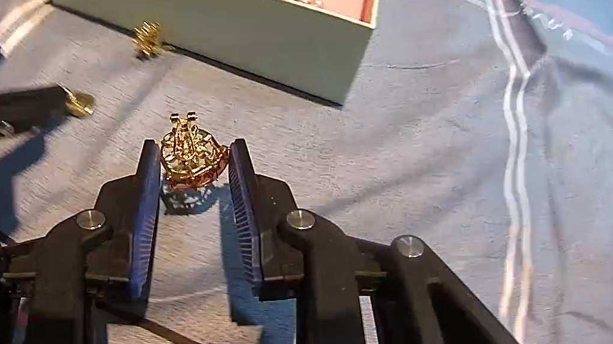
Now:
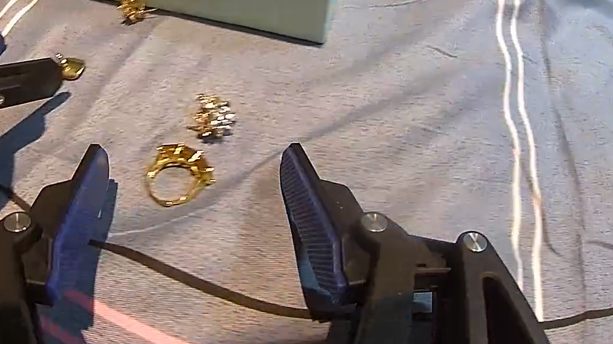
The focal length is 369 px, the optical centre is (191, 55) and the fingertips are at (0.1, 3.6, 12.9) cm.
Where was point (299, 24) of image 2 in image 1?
[323, 84]
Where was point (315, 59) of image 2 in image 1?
[337, 122]
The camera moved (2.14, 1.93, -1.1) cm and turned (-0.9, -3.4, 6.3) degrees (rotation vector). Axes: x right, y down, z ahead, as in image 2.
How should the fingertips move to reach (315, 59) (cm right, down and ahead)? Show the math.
Match in image 1: (337, 122)
Lens distortion: too large to triangulate
Depth ≈ 16.8 cm
Right of the camera ≈ 5.9 cm
Down from the camera ≈ 0.2 cm
Offset = (right, down, depth) − fingertips = (5.9, 0.2, 16.8) − (0.1, 3.6, 12.9) = (5.8, -3.4, 3.9) cm
Would the fingertips close on that exact spot? no
